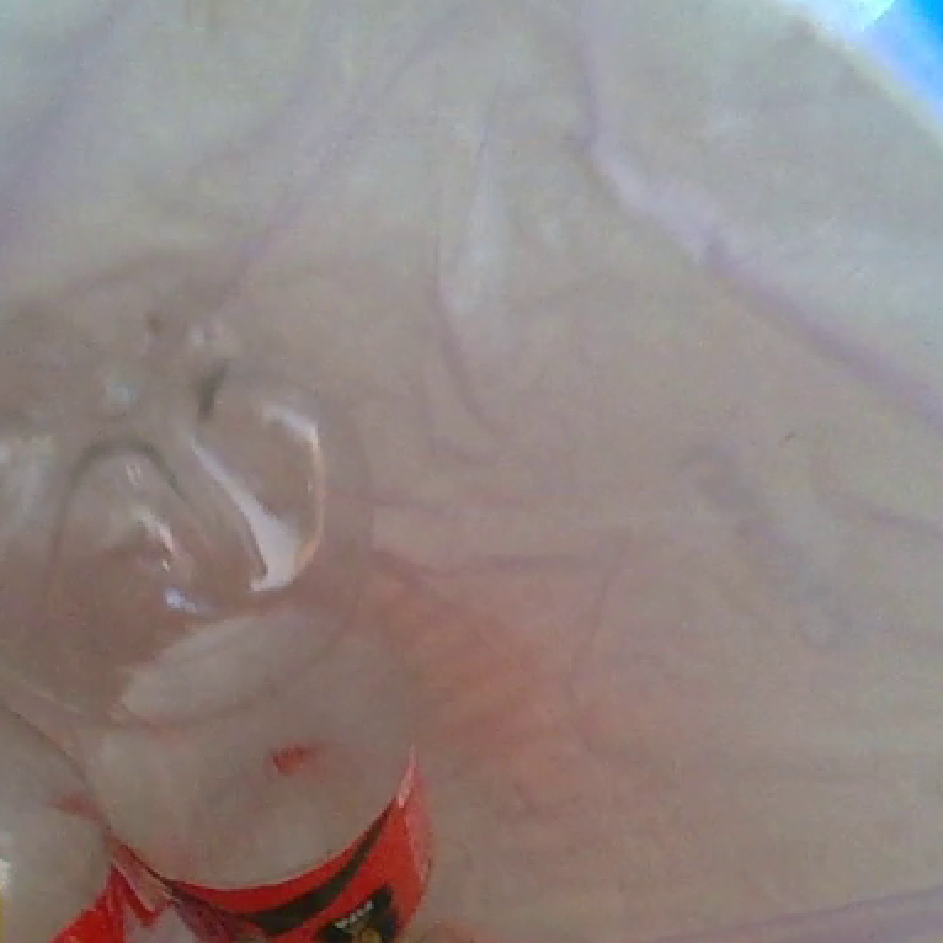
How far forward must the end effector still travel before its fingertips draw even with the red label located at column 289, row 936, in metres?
0.084
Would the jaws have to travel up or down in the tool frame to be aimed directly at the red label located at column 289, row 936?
down
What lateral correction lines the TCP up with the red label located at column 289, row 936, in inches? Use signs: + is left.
1.6
